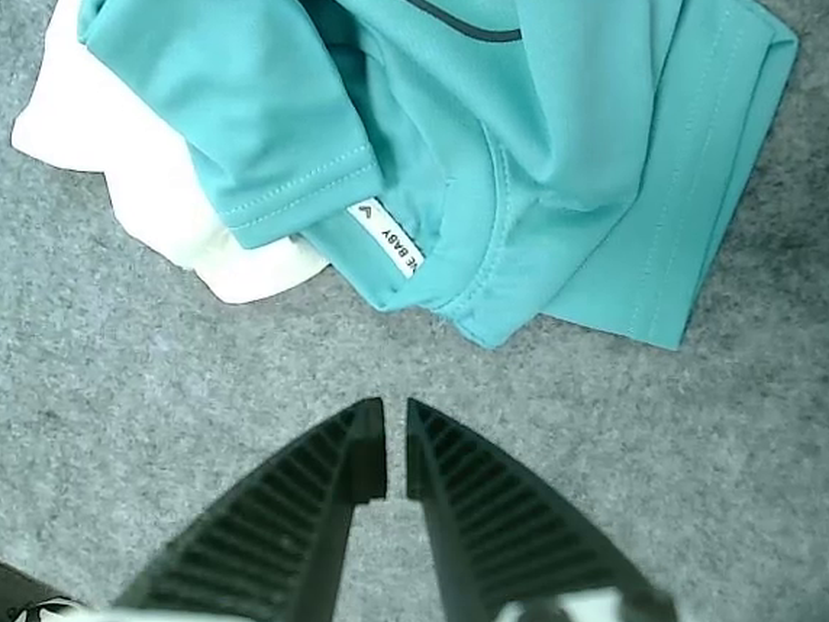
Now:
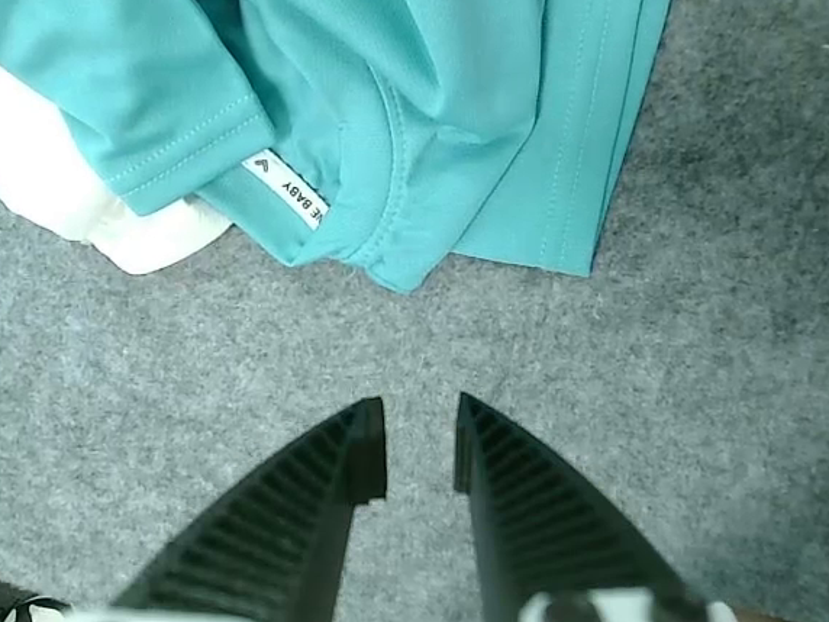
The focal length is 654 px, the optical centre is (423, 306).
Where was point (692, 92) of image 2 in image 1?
[796, 180]
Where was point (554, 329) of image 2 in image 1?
[636, 399]
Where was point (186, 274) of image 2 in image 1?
[276, 308]
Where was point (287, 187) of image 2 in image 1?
[386, 235]
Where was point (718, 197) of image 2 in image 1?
[815, 285]
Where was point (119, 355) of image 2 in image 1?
[201, 379]
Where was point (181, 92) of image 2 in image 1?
[304, 138]
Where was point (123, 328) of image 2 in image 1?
[209, 353]
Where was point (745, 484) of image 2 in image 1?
[823, 579]
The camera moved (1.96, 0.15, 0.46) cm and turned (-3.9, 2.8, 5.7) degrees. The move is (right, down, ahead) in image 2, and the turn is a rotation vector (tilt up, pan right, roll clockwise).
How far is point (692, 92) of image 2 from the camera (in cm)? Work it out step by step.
Match in image 1: (796, 180)
Lens distortion: small
Without the rotation = (796, 180) rotated by (3.9, -2.8, -5.7) degrees = (745, 102)
Shift in x = 745 - 692 = 53 px
Pixels from centre = 745 - 423 = 322 px
Depth = (focal length * move right - pixels from centre * move ahead) / shift = (654 * 1.96 - 322 * 0.46) / 53 = (1281.84 - 148.12) / 53 = 1133.72 / 53 = 21.4 cm
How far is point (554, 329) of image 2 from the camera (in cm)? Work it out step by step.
Match in image 1: (636, 399)
Lens distortion: small
Without the rotation = (636, 399) rotated by (3.9, -2.8, -5.7) degrees = (606, 333)
Shift in x = 606 - 554 = 52 px
Pixels from centre = 606 - 423 = 183 px
Depth = (focal length * move right - pixels from centre * move ahead) / shift = (654 * 1.96 - 183 * 0.46) / 52 = (1281.84 - 84.18) / 52 = 1197.66 / 52 = 23.0 cm
